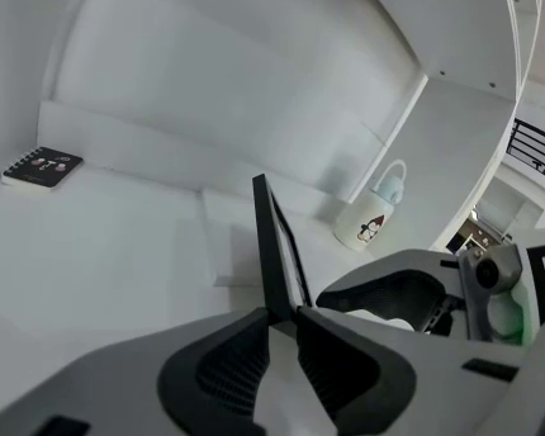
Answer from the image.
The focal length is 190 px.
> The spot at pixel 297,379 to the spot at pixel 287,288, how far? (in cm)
Best guess: 10.9 centimetres.
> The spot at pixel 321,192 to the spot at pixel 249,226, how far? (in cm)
Best guess: 23.5 centimetres.
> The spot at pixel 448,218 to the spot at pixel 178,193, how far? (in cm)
Best guess: 52.5 centimetres.
